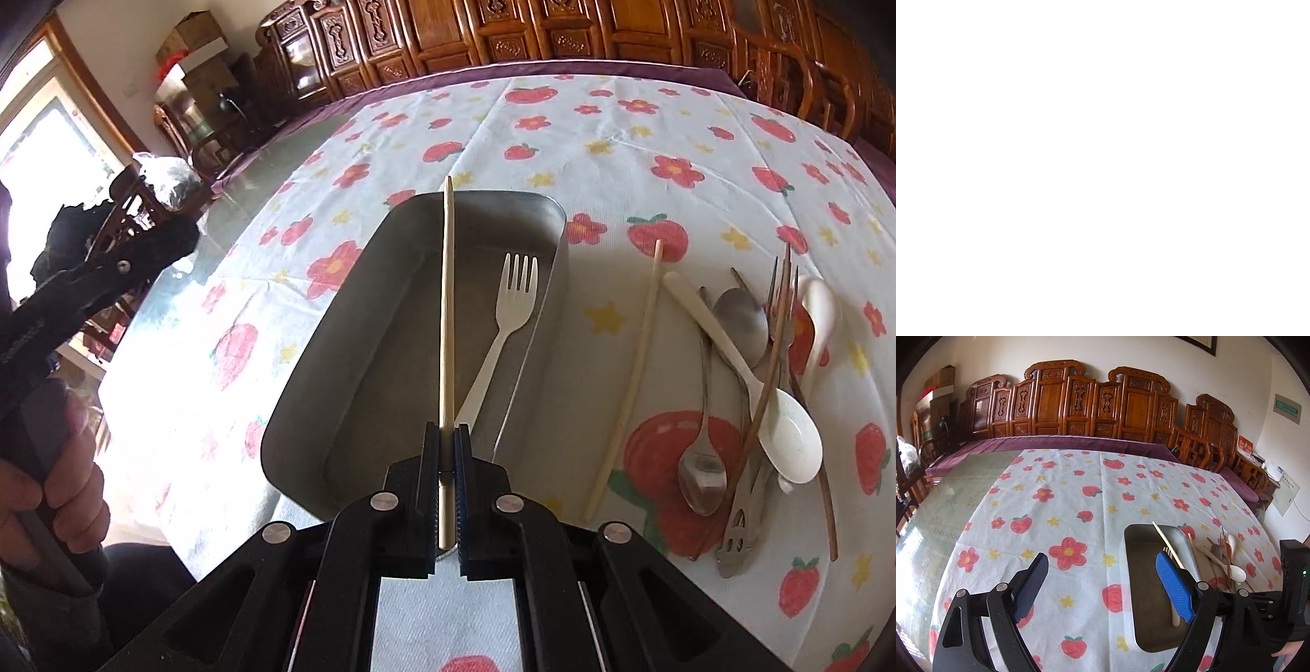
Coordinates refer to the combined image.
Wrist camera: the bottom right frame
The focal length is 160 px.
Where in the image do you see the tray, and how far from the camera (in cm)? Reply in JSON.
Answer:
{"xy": [1145, 594], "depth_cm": 23.2}

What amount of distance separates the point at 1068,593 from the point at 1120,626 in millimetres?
95

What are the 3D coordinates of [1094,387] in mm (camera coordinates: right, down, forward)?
(-66, -975, 962)

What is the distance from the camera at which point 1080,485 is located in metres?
0.440

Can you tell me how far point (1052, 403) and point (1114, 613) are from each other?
53.72 inches

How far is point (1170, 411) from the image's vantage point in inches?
41.81

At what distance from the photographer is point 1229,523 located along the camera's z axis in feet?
1.309

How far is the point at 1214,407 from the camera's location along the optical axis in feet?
3.226

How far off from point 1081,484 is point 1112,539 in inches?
7.78

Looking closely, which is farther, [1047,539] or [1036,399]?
[1036,399]

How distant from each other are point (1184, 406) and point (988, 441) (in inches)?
69.22

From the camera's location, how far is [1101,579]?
24.8cm

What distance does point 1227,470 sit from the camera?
1122 millimetres

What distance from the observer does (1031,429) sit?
1102 mm

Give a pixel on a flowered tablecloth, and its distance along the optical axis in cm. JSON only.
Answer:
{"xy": [1064, 501], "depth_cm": 38.0}

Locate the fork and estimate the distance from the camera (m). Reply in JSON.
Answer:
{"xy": [1175, 620], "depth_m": 0.195}

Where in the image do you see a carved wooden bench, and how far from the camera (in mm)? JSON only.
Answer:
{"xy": [1056, 406], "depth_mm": 1025}

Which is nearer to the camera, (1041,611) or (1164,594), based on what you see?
(1041,611)

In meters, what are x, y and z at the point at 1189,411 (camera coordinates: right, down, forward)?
(0.773, -0.897, 1.046)

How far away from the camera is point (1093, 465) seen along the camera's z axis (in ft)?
1.768
